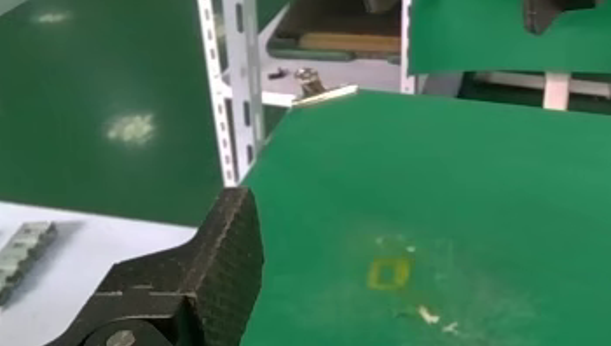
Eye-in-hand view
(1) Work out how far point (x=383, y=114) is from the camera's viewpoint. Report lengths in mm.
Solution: about 813 mm
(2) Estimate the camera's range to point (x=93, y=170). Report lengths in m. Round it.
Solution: about 2.37 m
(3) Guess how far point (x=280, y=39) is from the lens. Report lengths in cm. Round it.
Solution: about 210 cm
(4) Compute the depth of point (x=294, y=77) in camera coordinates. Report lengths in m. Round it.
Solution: about 1.98 m
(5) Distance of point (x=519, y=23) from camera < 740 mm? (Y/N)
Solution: N
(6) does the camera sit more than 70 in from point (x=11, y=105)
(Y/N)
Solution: Y
